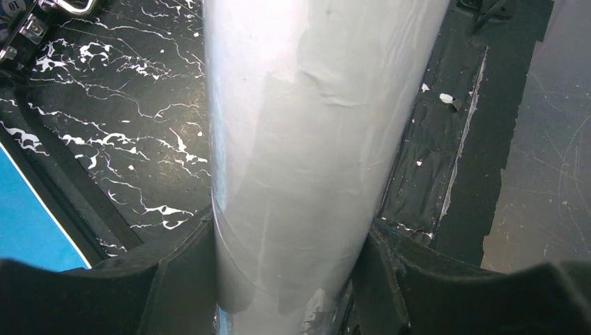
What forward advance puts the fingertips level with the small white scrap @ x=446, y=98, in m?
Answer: 0.224 m
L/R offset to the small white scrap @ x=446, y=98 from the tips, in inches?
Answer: Right: 7.6 in
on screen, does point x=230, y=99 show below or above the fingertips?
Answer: Above
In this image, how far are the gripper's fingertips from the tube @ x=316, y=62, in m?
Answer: 0.096 m
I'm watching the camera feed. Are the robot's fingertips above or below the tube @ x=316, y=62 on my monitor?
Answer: Below
